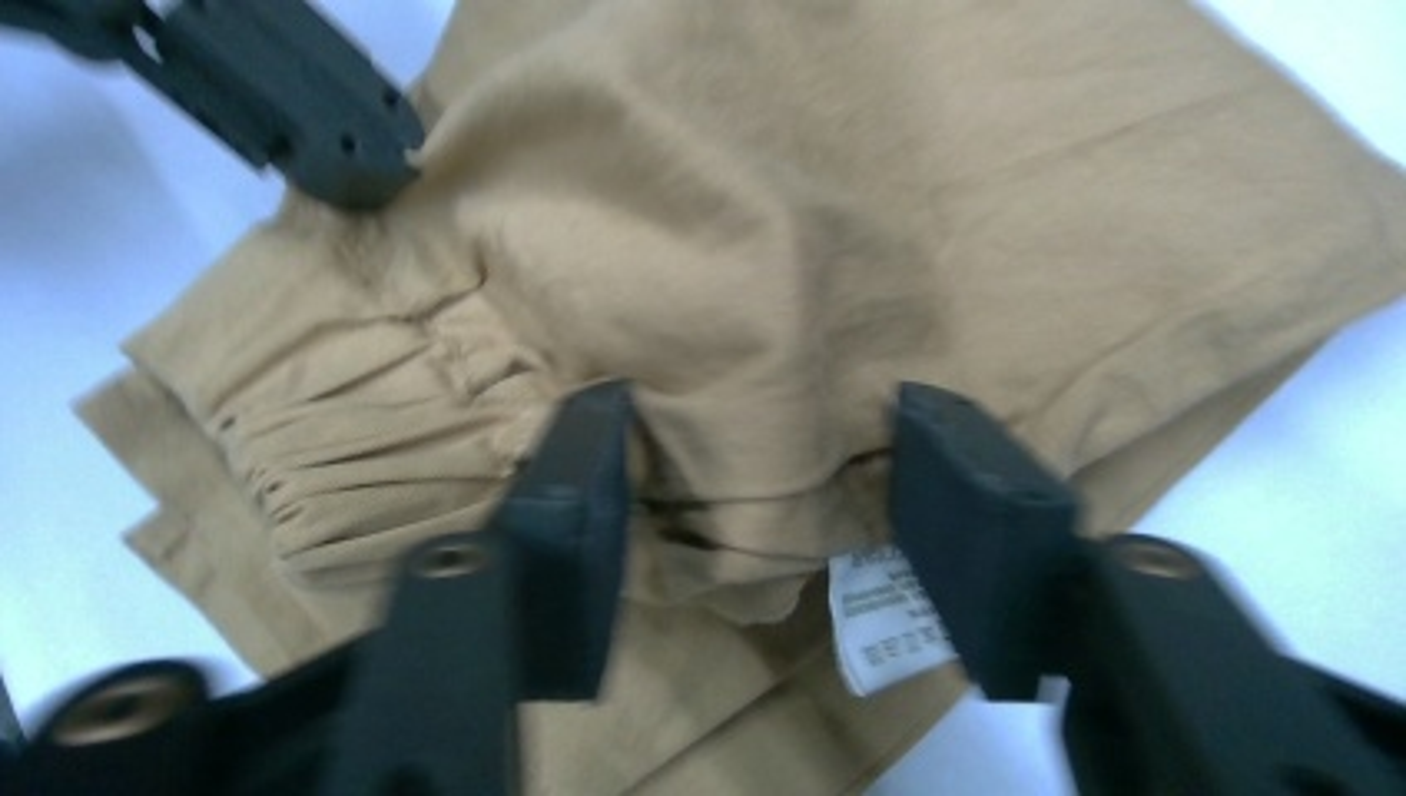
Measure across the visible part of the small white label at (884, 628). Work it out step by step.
Actual span: about 2.0 cm
Endpoints: (853, 554), (904, 676)
Span in pixels = sqrt((904 - 853)^2 + (676 - 554)^2) = 132 px
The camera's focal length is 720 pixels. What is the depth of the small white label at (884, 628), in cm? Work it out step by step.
Distance = focal length * actual span / span in pixels = 720 * 2.0 / 132 = 10.9 cm
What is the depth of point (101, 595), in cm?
14.8
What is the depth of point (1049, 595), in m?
0.07
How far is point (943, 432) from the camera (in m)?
0.09
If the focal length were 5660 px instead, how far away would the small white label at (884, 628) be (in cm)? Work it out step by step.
Distance = focal length * actual span / span in pixels = 5660 * 2.0 / 132 = 85.8 cm
